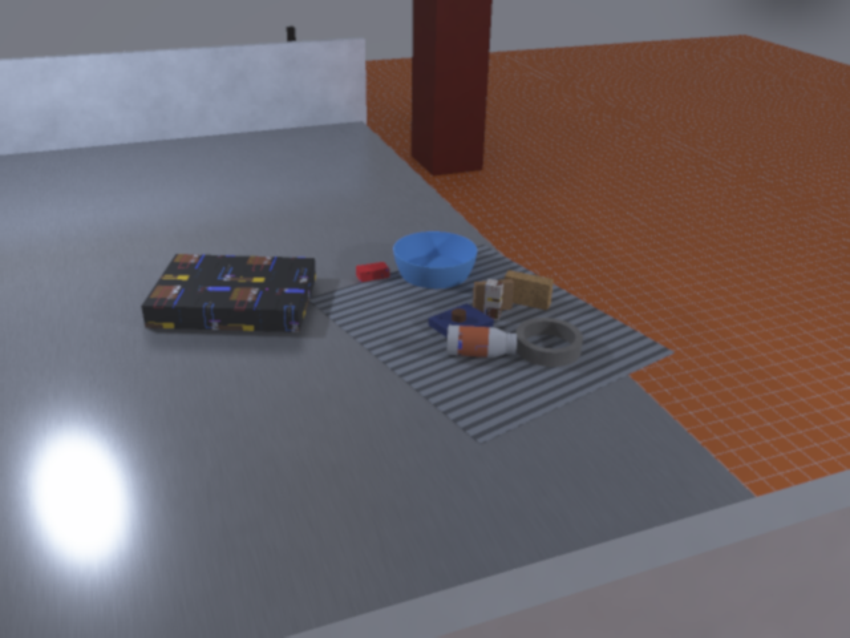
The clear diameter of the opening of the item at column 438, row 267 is 0.138 meters.
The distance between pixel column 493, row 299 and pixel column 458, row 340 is 0.127 meters.
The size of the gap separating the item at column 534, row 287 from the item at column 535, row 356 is 0.064 meters.
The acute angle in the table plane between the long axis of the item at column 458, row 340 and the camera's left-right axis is 5°.
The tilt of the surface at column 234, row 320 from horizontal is 90°.
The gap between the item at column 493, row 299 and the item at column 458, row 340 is 0.077 meters.
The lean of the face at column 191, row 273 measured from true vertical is 90°.
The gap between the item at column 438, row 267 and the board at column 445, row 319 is 0.071 meters.
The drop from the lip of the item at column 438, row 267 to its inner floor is 0.041 meters.
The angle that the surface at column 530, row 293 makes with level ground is 90°.
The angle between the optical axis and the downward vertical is 59°.
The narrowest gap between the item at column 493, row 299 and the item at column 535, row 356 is 0.053 meters.
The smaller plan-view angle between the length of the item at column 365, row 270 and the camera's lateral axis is 21°.
